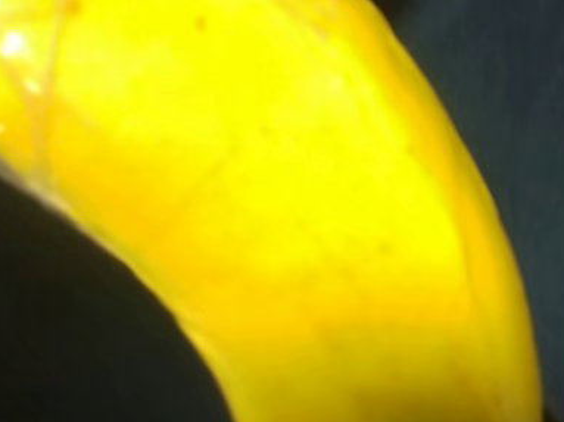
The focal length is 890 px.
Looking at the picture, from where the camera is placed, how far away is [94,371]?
29.3 centimetres

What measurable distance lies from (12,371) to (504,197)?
166 millimetres

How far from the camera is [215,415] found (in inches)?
11.79

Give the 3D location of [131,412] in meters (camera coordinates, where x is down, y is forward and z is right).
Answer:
(0.066, 0.298, -0.049)

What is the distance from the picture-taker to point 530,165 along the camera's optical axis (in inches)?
11.26

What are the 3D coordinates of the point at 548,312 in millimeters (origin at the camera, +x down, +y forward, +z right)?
(35, 299, 91)

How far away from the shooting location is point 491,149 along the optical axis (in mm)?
284

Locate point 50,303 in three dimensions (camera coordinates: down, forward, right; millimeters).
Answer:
(29, 286, -71)

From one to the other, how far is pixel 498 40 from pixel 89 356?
16.3 cm

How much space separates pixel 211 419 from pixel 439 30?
146 mm

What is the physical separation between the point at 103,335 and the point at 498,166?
137 millimetres

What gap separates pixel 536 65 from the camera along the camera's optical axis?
10.95 inches

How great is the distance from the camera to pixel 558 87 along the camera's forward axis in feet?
0.920

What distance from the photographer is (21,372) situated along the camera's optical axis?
29.1cm

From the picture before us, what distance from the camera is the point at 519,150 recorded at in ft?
0.933

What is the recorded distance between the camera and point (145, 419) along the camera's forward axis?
0.299 metres
